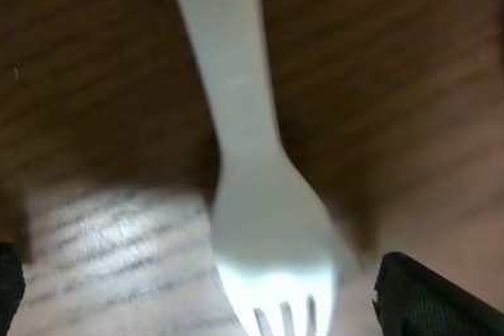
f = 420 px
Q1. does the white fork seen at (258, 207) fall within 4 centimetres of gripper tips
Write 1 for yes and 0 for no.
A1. 1

